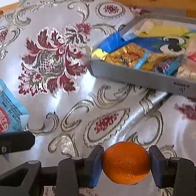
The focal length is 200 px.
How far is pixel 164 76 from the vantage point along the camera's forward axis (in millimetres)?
274

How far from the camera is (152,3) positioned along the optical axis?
0.467m

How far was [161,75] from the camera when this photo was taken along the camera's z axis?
0.276 metres

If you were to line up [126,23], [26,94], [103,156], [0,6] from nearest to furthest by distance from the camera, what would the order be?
1. [103,156]
2. [26,94]
3. [126,23]
4. [0,6]

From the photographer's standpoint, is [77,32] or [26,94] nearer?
[26,94]

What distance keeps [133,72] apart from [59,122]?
151 mm

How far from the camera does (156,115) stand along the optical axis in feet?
0.883

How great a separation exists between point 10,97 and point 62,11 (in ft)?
1.006

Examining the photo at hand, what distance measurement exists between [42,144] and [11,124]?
124mm

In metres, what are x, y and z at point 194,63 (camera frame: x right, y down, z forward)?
(0.142, -0.052, 0.266)

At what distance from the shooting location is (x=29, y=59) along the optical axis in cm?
38.6

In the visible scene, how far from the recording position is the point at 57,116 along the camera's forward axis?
347 mm

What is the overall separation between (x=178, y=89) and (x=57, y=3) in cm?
36.3

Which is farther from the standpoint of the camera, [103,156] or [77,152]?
[77,152]

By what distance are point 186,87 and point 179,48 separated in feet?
0.532

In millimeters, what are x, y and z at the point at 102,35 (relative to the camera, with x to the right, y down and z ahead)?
(8, -134, 409)

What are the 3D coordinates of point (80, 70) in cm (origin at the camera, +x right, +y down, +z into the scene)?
(-3.3, -5.2, 37.2)

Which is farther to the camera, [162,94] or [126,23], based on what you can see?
[126,23]

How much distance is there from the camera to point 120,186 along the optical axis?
0.238 meters

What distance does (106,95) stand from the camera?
35.6cm

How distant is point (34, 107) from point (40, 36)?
17.0 centimetres

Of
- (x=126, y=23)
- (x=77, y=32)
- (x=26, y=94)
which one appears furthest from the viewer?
(x=126, y=23)

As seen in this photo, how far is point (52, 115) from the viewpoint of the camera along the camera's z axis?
0.344 meters
